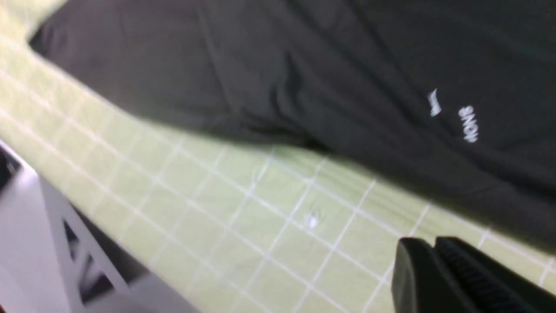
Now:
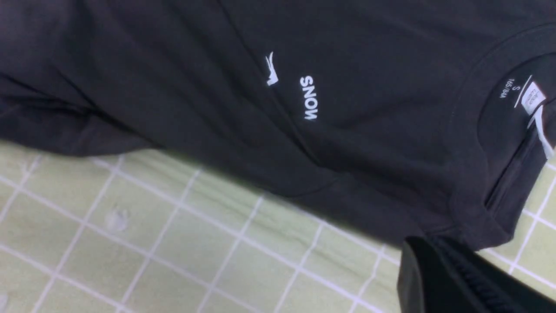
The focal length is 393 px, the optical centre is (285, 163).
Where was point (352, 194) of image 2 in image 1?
[513, 209]
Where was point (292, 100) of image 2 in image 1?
[455, 126]
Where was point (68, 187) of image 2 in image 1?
[279, 193]
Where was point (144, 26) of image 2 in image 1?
[335, 78]
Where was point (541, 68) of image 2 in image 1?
out of view
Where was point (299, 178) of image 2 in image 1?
[461, 192]
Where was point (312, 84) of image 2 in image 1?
[472, 113]
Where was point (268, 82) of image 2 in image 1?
[431, 114]
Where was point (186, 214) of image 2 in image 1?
[362, 218]
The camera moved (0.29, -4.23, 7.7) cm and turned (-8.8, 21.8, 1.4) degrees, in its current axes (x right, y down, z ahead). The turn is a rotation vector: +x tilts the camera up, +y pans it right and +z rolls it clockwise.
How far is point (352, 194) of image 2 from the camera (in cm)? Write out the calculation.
In image 1: (513, 209)
Lens distortion: small
Without the rotation = (513, 209) rotated by (8.8, -21.8, -1.4) degrees = (342, 143)
Disparity in y = 143 - 194 = -51 px
Pixels from centre = 143 - 163 = -20 px
Depth = (focal length * move down - pixels from centre * move ahead) / disparity = (393 * (-4.23) - (-20) * 7.7) / (-51) = (-1662.39 - (-154)) / (-51) = -1508.39 / (-51) = 29.6 cm
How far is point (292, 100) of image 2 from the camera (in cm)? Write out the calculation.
In image 1: (455, 126)
Lens distortion: small
Without the rotation = (455, 126) rotated by (8.8, -21.8, -1.4) degrees = (296, 67)
Disparity in y = 67 - 100 = -33 px
Pixels from centre = 67 - 163 = -96 px
Depth = (focal length * move down - pixels from centre * move ahead) / disparity = (393 * (-4.23) - (-96) * 7.7) / (-33) = (-1662.39 - (-739.2)) / (-33) = -923.19 / (-33) = 28.0 cm
